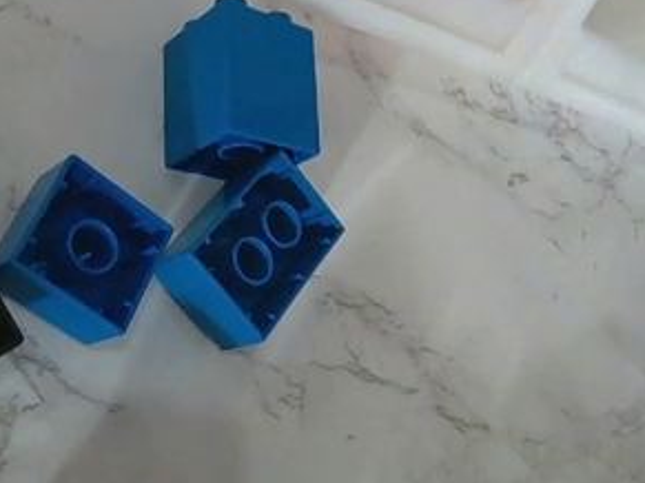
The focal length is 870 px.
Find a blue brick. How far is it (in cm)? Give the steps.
Pixel: (78, 255)
Opposite edges: (42, 318), (123, 188)
Size in the image = √((123 − 42)² + (318 − 188)²) = 153 px
True size ≈ 3.6 cm
Depth = focal length × true size ÷ size in the image = 870 × 3.6 ÷ 153 = 20.5 cm
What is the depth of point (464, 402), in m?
0.307
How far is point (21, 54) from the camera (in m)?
0.225
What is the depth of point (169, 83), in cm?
24.9
